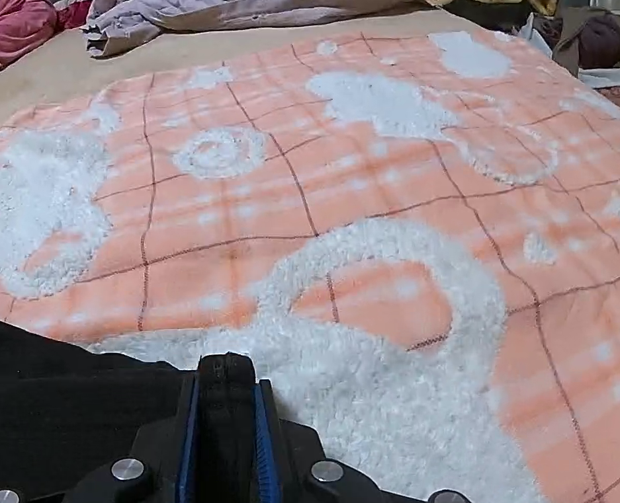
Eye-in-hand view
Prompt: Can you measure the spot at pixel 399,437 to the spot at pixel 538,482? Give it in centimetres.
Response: 5.0 cm.

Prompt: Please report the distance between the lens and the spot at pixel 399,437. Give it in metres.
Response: 0.113 m.

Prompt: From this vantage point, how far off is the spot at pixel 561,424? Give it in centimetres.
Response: 10.8 cm.

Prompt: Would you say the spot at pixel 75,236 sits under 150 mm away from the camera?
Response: No.

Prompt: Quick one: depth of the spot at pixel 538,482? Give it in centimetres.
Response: 9.5 cm.

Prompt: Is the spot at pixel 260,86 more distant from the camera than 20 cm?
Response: Yes.

